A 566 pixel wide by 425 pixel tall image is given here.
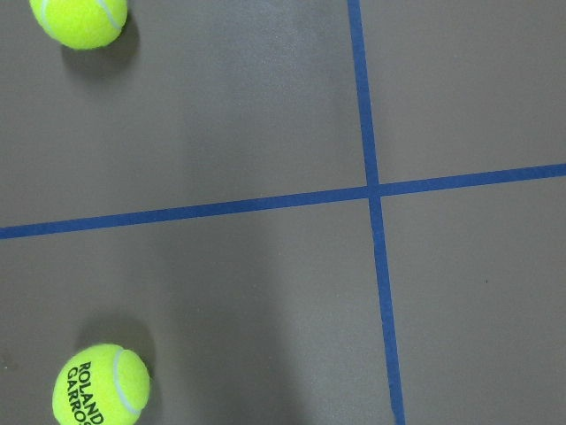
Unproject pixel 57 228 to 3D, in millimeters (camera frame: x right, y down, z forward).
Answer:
(-196, 15, 354)

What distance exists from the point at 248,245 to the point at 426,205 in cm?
15.2

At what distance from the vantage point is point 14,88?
35.5cm

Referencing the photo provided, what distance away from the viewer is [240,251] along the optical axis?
34.6cm

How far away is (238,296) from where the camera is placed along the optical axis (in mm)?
347

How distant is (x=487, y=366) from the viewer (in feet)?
1.105

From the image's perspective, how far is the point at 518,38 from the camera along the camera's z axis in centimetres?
33.5

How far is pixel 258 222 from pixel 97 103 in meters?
0.173

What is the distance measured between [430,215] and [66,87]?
12.97 inches

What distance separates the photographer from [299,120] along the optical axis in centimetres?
34.4

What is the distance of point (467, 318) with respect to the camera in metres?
0.338

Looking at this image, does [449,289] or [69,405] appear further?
[449,289]

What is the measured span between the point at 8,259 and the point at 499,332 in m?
0.424

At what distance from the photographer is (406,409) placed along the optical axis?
34.0 centimetres

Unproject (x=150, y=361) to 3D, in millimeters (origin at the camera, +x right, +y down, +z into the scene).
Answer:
(-114, 129, 350)

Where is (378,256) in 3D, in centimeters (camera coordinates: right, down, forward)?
(7.9, 3.8, 34.1)

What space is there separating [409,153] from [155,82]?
223 mm

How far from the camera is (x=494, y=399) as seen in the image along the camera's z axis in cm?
33.7

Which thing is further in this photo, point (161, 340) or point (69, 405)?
point (161, 340)

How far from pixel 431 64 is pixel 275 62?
12.9 cm
